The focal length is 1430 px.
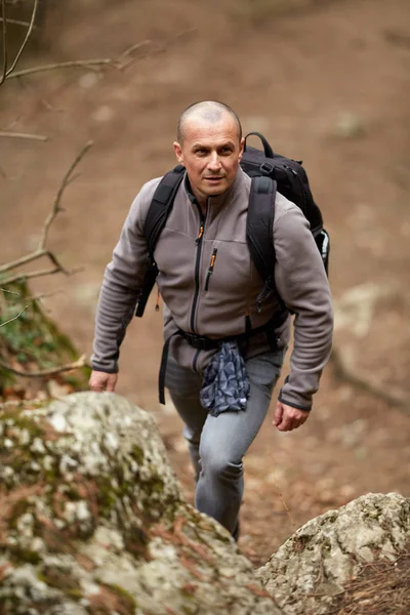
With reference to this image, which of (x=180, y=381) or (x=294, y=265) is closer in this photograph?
(x=294, y=265)

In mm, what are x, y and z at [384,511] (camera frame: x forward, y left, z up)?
(6156, -773, -879)

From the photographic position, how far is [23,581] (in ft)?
13.6

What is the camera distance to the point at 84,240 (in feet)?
67.8

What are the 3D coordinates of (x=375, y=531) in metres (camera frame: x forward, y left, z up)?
(5.97, -0.71, -0.93)

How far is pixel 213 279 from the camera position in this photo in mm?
6652

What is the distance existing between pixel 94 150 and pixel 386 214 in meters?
6.90

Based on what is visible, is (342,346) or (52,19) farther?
(52,19)

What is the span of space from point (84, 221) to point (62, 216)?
0.60 metres

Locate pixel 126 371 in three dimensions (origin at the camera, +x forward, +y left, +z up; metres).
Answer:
(16.11, 0.88, -0.72)

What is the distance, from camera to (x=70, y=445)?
5090 mm

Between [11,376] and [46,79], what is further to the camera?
[46,79]

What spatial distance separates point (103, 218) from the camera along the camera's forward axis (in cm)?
2169

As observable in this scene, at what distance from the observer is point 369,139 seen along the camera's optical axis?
985 inches

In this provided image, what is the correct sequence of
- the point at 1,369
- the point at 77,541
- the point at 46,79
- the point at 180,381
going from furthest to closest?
the point at 46,79
the point at 1,369
the point at 180,381
the point at 77,541

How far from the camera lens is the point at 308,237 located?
6340 mm

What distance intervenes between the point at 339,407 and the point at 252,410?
26.3 feet

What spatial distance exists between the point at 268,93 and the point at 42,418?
951 inches

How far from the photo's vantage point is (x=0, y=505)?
15.1 ft

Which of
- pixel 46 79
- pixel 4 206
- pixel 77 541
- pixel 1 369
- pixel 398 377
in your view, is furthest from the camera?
pixel 46 79

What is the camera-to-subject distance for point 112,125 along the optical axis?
2736 cm

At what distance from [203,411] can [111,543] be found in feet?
10.5

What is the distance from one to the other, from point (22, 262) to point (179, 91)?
19.9m
